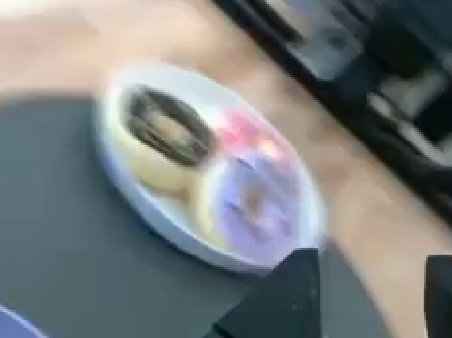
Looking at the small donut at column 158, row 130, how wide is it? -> A gripper closing on the small donut at column 158, row 130 needs an opening of about 66 millimetres.
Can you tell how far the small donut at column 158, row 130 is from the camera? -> The small donut at column 158, row 130 is at a depth of 433 millimetres.
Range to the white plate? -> Seen from the camera, the white plate lies at a depth of 479 millimetres.
